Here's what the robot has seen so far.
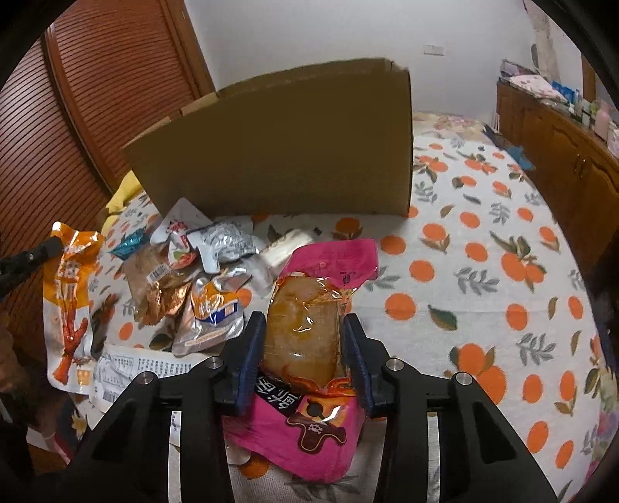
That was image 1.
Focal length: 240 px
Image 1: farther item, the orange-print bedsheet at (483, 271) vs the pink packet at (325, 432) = The orange-print bedsheet.
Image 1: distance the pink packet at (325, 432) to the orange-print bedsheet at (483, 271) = 15.2cm.
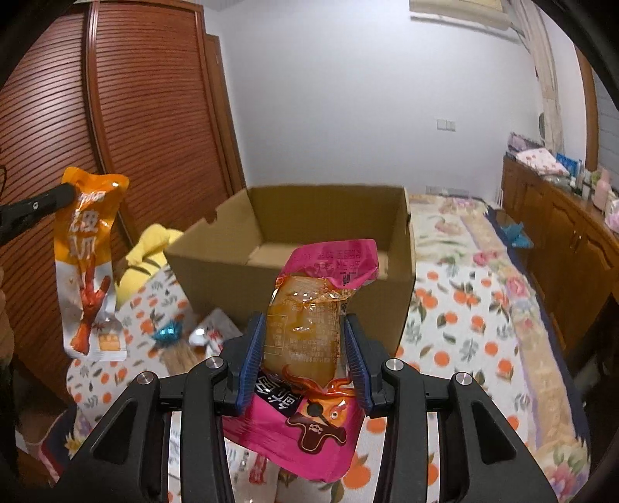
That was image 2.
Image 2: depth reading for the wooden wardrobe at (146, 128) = 72.9cm.
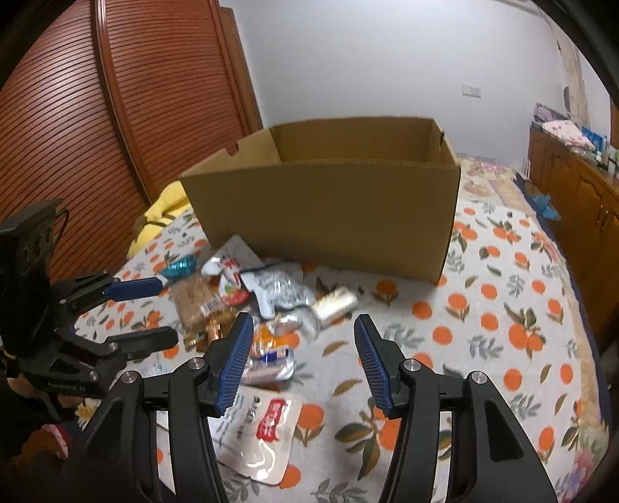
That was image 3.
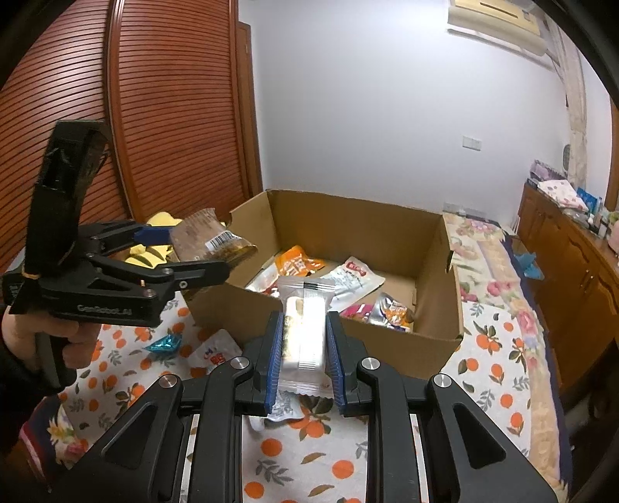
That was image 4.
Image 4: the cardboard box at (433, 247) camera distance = 31.0cm.
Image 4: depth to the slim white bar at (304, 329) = 11.3cm.
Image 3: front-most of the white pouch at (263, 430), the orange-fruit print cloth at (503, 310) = The white pouch.
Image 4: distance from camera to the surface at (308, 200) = 39.5cm.
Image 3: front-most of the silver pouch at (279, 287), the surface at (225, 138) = The silver pouch at (279, 287).
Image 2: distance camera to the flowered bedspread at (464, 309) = 28.0cm.
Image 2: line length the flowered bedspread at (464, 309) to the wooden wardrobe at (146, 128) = 116.8cm.
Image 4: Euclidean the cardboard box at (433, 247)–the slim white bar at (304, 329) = 27.8cm.
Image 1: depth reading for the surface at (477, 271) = 14.0cm.
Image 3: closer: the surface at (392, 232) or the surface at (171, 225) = The surface at (392, 232).
